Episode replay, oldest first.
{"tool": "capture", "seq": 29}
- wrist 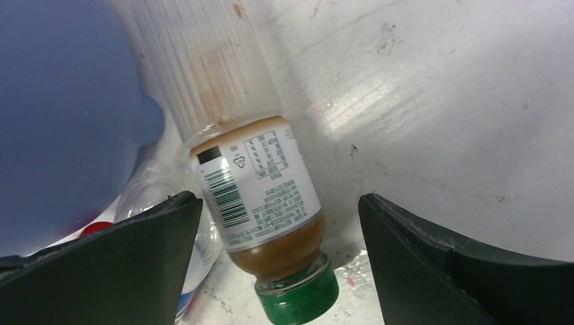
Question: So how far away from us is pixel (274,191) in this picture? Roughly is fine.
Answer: about 124 mm

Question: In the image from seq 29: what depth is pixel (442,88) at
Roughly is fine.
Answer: about 130 mm

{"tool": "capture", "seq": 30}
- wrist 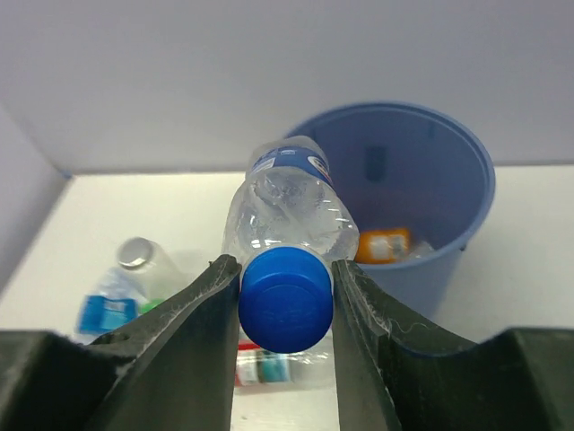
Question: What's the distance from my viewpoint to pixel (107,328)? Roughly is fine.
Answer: about 642 mm

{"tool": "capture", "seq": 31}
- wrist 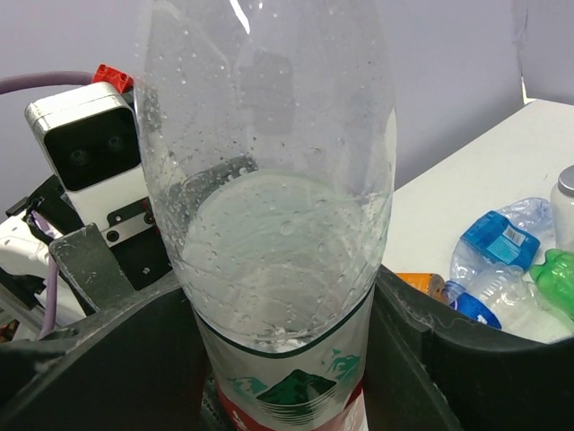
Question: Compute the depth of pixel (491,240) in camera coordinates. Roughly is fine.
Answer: about 533 mm

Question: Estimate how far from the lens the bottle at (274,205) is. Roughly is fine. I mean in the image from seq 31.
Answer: about 91 mm

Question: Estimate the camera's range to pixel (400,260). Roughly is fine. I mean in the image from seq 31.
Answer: about 626 mm

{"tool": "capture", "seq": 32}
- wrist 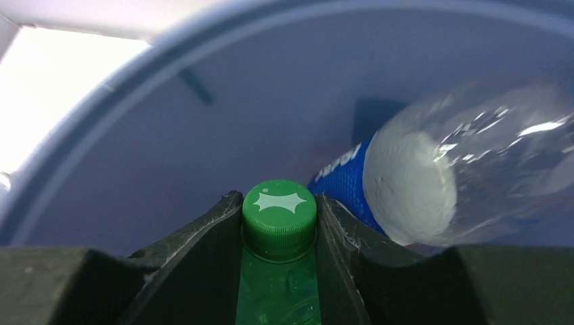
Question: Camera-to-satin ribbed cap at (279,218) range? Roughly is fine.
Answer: about 109 mm

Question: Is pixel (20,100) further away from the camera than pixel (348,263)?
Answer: yes

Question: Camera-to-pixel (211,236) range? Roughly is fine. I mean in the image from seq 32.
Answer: about 87 mm

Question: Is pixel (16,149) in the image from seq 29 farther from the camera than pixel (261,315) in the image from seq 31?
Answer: yes

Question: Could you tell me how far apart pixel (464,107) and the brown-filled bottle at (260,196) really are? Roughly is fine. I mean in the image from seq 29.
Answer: about 97 mm

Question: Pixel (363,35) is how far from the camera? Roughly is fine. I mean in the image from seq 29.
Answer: about 141 mm

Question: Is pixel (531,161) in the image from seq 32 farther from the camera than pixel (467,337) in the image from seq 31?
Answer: yes

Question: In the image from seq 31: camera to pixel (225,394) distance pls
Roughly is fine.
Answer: about 116 mm

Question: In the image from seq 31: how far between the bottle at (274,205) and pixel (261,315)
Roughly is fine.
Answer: about 28 mm

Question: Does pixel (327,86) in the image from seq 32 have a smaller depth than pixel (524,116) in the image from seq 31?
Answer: yes

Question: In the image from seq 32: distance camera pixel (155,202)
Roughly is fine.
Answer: about 135 mm

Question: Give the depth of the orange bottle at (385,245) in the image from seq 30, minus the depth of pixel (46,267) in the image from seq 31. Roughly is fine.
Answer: 198 mm

